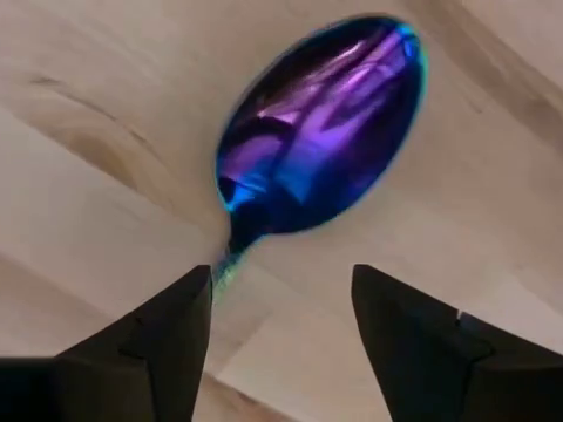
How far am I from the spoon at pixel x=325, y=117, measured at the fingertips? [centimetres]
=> Approx. 4.5 cm.
